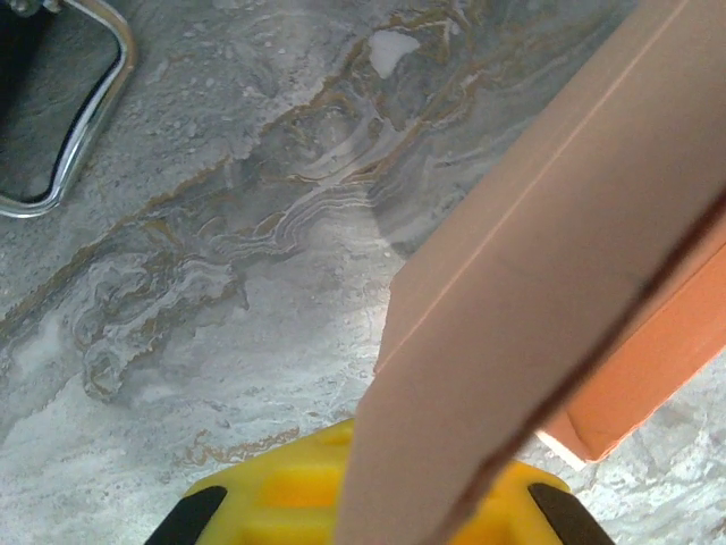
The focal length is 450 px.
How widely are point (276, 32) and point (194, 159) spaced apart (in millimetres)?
68

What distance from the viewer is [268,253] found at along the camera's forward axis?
212 mm

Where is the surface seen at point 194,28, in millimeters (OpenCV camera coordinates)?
(-78, -110, 198)

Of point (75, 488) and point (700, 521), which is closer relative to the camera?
point (700, 521)

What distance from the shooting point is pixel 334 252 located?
210 millimetres

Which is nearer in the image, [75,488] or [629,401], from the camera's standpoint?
[629,401]

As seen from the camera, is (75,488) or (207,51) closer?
(207,51)

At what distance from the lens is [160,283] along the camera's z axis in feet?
0.716

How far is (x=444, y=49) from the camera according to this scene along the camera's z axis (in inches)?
7.56

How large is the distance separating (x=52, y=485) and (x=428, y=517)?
0.890 ft

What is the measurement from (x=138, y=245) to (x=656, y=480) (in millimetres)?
278

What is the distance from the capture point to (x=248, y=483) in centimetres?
6.4

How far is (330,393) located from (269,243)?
79 mm

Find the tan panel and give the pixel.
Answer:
(532,295)

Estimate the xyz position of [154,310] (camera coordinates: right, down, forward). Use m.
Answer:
(-0.106, 0.019, 0.221)

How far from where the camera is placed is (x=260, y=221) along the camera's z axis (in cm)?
21.0

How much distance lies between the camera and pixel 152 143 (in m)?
0.207

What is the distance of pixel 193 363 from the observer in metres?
0.224
